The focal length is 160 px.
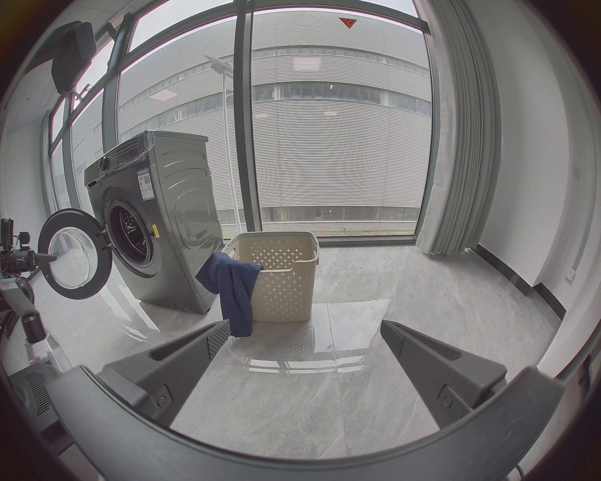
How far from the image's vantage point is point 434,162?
1011 mm

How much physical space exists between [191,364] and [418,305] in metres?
0.995

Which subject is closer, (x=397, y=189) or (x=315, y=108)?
(x=315, y=108)

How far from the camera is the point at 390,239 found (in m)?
1.324

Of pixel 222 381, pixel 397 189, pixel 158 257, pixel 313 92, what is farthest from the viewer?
pixel 397 189

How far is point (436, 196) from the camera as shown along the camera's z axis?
0.952 m

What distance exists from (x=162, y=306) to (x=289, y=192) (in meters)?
1.120

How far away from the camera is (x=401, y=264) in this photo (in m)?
1.061

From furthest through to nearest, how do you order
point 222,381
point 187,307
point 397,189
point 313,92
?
1. point 397,189
2. point 313,92
3. point 187,307
4. point 222,381

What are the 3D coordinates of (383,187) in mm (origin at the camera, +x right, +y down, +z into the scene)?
(656, -422, 1180)

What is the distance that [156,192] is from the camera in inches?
16.76

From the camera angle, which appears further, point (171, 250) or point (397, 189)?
point (397, 189)

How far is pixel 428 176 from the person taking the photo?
1.105 metres

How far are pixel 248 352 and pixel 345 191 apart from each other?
1183mm

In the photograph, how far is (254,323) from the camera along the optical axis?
0.685m

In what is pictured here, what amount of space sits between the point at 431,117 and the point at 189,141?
5.464 ft

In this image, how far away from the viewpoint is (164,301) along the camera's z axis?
67.8cm

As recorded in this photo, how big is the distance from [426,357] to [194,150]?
90.4 centimetres

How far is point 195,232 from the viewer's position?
0.659 meters

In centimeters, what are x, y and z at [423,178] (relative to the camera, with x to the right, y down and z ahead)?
(104.2, -52.6, 113.5)

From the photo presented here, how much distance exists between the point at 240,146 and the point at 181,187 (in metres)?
0.534

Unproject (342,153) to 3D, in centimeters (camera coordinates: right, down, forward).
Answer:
(30.1, -62.4, 106.7)

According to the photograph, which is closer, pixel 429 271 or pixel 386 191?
pixel 429 271
